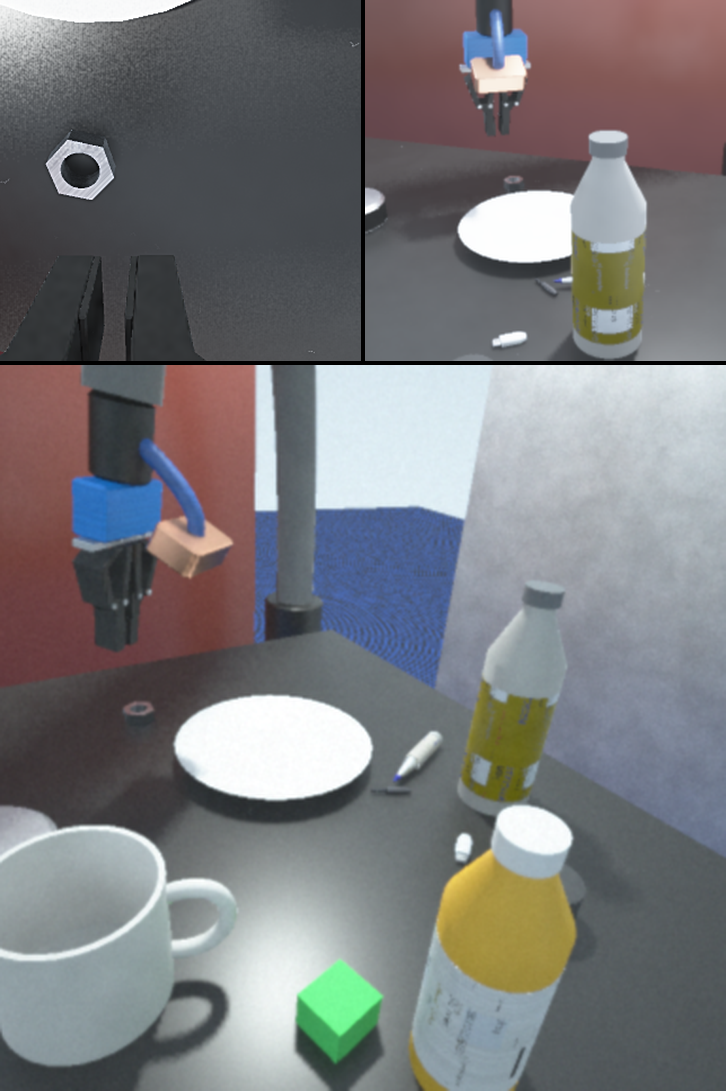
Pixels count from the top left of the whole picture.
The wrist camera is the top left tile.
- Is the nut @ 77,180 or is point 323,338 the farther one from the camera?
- point 323,338
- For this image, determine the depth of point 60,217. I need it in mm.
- 201 millimeters
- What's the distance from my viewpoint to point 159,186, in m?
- 0.199 meters
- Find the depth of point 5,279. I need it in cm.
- 21.4 centimeters
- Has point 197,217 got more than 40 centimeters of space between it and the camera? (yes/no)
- no
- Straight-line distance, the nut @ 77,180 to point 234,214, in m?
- 0.079 meters
